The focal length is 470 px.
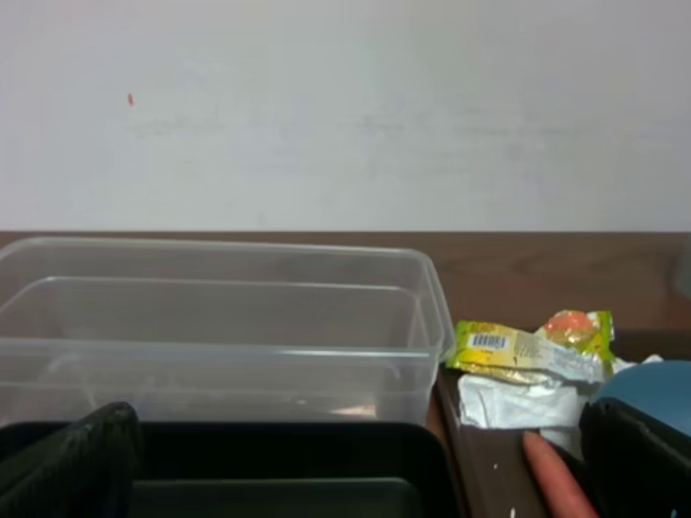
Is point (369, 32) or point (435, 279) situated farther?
point (369, 32)

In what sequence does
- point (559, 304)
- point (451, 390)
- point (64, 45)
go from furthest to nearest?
point (64, 45) → point (559, 304) → point (451, 390)

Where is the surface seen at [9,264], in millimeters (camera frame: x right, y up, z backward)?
(-241, -4, -342)

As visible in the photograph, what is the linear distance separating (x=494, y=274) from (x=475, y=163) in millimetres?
155

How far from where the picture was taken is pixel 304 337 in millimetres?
391

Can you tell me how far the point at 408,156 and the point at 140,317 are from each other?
36.8 cm

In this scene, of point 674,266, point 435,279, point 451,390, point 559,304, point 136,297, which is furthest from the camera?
point 674,266

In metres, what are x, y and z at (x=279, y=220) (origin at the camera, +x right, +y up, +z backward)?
(-0.086, 0.050, -0.624)

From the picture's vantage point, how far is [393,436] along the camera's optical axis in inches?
10.96

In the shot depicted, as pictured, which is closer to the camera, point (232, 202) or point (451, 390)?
point (451, 390)

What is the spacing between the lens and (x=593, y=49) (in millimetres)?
547

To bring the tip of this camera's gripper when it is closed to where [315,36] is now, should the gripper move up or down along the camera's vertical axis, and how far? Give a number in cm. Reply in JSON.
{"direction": "up", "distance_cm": 28.5}

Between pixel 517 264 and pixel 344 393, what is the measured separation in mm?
369

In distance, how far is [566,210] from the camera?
2.100 feet

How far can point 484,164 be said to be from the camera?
1.985 ft

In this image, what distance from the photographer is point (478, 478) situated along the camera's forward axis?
0.951ft

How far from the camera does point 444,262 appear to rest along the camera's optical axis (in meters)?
0.564

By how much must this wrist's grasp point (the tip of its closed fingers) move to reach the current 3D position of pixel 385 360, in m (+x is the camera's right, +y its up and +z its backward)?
(0.019, -0.022, -0.160)

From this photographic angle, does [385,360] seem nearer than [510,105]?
Yes

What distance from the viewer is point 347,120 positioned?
57.1 centimetres

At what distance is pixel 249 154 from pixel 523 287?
36.2cm

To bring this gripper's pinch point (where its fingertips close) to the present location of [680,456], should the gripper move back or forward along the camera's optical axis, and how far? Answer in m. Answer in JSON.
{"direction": "back", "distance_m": 0.028}

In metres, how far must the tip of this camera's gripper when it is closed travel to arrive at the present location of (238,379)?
0.183

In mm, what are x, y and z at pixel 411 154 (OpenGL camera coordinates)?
(84, 133, -594)

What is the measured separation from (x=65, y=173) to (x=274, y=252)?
37.3 cm

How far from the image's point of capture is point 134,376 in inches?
10.34

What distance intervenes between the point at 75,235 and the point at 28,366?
0.390m
